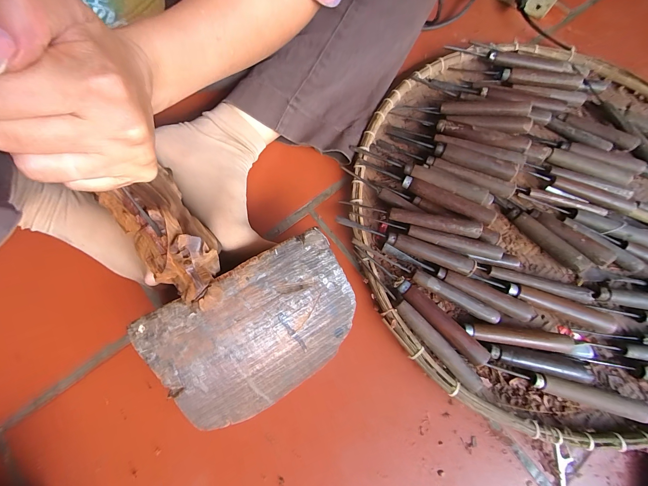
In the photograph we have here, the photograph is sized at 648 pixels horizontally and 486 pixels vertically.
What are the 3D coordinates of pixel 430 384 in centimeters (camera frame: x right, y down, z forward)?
(12.2, 16.2, 31.8)

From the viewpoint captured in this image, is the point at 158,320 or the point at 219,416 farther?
the point at 219,416

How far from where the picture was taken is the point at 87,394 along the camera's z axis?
300 millimetres

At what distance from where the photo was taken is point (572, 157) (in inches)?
15.24

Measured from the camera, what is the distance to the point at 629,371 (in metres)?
0.32

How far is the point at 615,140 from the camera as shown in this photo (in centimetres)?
39.2

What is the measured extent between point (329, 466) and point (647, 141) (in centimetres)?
61.4

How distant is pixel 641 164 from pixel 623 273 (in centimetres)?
16.3

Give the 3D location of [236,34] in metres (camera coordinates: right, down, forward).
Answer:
(-0.070, -0.167, 0.222)

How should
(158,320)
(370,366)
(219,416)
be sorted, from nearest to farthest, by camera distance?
(158,320) → (219,416) → (370,366)

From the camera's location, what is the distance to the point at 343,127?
0.39 metres

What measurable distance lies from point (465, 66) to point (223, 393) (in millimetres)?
575

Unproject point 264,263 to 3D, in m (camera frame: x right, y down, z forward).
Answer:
(-0.059, 0.020, 0.272)

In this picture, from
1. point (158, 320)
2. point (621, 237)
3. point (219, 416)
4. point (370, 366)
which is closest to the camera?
point (158, 320)

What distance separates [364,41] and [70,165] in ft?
1.12

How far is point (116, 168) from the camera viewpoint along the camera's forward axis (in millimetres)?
150

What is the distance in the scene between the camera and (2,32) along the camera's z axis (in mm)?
98

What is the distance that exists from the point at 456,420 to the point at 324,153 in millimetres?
365

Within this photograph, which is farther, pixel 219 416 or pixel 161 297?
pixel 161 297

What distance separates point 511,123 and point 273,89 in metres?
0.31

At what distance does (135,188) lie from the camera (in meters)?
0.26

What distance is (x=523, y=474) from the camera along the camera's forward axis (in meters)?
0.30

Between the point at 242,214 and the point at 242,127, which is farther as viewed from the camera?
the point at 242,127
